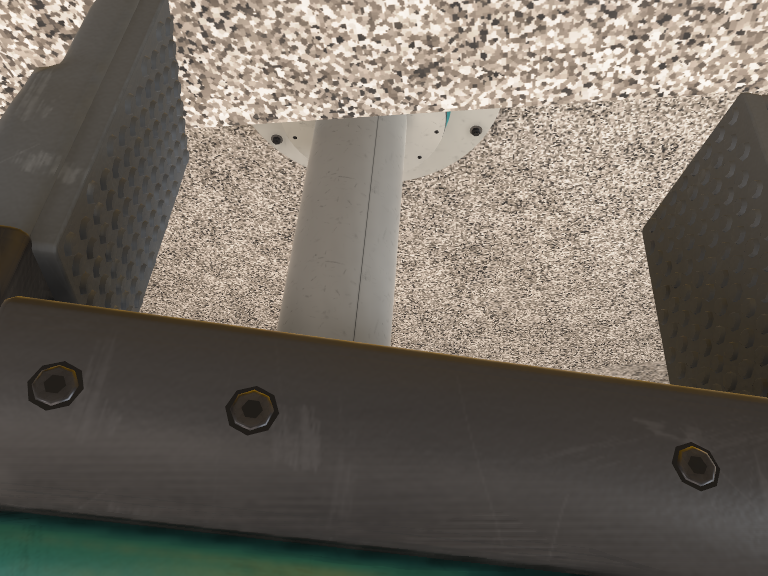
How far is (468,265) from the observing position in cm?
187.5

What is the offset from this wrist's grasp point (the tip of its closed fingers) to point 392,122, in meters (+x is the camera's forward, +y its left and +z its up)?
(1.080, -0.005, 0.261)

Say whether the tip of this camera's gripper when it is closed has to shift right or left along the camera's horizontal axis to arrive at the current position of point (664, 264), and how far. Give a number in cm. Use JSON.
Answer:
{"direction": "right", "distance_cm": 4.4}

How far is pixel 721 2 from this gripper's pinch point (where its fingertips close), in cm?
40.7

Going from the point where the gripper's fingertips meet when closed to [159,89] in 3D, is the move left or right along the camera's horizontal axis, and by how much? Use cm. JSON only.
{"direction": "left", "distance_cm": 4.6}

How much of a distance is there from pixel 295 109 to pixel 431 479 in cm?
50.8

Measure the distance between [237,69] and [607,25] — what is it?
264mm

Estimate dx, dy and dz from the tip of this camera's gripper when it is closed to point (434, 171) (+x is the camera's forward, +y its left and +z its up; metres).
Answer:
(1.400, -0.102, 0.229)

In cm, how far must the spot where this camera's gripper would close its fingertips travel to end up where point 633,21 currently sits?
39.3

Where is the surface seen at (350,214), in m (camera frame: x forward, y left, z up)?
(1.052, 0.051, 0.112)

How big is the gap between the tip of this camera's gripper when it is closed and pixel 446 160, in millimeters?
1398

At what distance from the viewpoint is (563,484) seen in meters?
0.064

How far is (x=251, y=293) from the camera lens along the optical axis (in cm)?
206.3

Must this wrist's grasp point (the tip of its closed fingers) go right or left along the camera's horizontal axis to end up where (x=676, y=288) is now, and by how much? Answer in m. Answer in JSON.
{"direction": "right", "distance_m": 0.044}

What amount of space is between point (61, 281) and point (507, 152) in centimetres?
150.7

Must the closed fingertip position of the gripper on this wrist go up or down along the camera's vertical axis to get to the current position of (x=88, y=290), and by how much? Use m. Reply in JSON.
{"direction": "down", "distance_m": 0.030}

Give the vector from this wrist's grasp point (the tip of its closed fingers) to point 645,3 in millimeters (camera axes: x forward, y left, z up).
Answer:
(319, -159, 155)

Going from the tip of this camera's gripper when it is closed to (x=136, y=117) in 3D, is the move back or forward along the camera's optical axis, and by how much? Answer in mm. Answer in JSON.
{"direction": "back", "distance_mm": 27}

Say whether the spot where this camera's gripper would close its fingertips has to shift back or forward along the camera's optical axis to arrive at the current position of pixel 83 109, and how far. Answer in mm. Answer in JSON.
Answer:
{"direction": "back", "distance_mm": 37}

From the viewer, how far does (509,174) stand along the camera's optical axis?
5.192 ft
